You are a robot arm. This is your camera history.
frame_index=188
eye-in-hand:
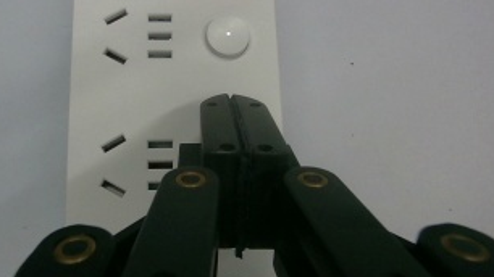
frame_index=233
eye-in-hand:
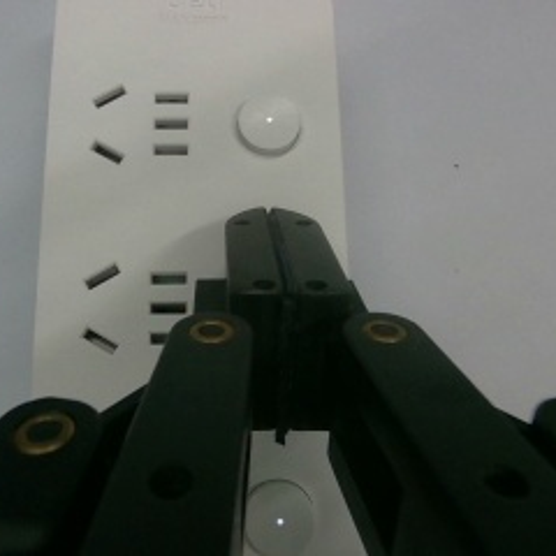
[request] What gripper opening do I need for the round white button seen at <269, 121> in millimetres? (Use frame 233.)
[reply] 14 mm.
